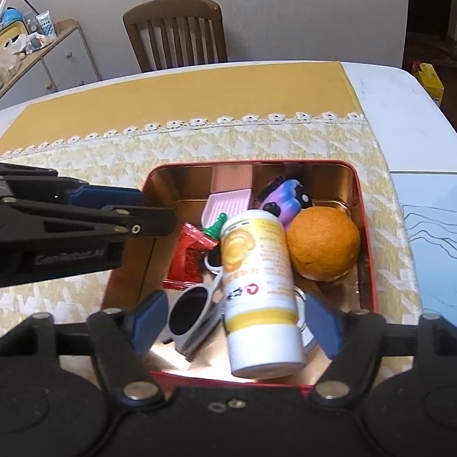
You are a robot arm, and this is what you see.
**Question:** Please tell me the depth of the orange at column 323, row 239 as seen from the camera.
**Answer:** The camera is 20.7cm from the orange at column 323, row 239.

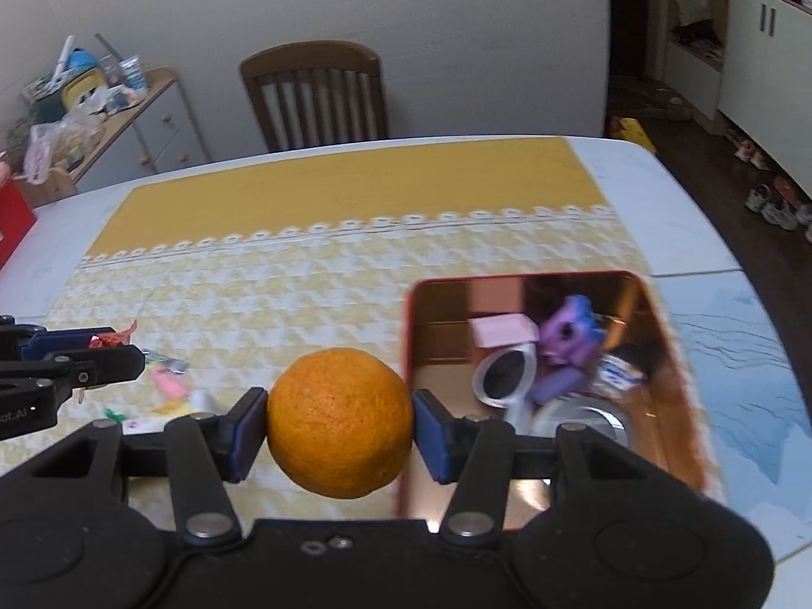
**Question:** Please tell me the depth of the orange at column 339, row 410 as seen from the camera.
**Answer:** The camera is 11.9cm from the orange at column 339, row 410.

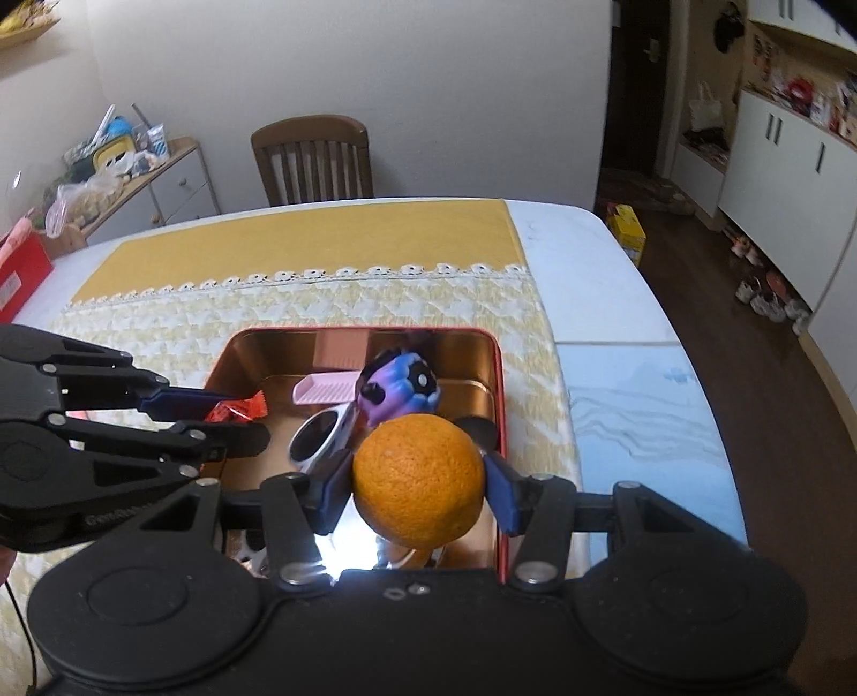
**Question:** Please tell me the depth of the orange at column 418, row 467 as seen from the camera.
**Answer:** The camera is 11.9cm from the orange at column 418, row 467.

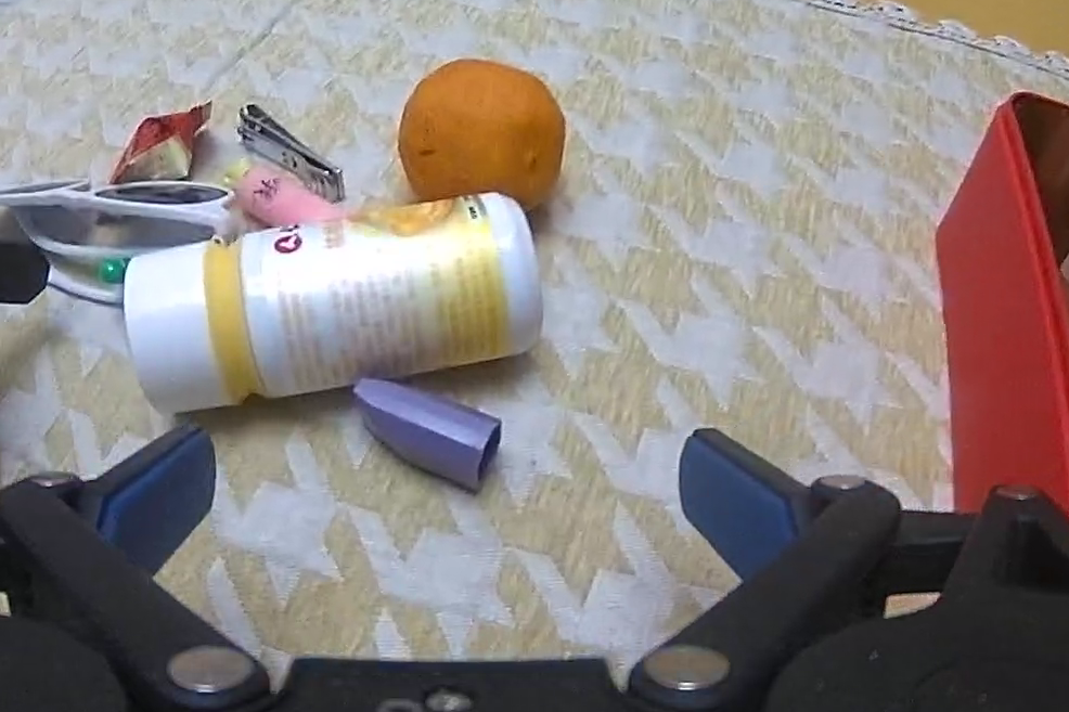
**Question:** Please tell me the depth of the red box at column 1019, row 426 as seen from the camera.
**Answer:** The camera is 16.5cm from the red box at column 1019, row 426.

